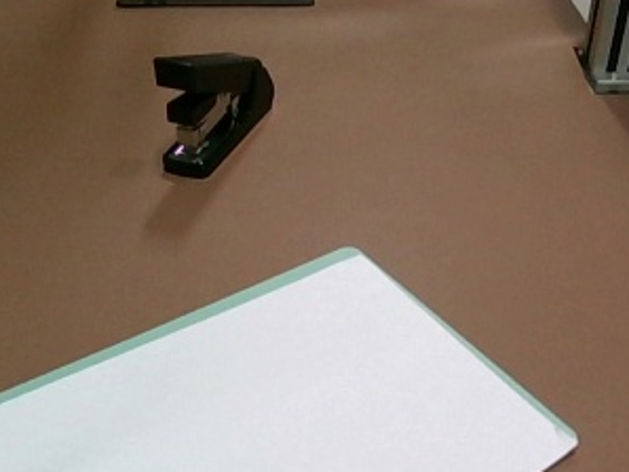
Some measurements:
<question>Quick one: depth of the surface at 467,106 (cm)?</question>
<answer>Roughly 74.6 cm.</answer>
<question>Quick one: depth of the surface at 254,420 (cm)?</question>
<answer>Roughly 45.3 cm.</answer>
<question>Quick one: depth of the surface at 484,340 (cm)?</question>
<answer>Roughly 49.9 cm.</answer>
<question>Quick one: depth of the surface at 471,163 (cm)?</question>
<answer>Roughly 66.8 cm.</answer>
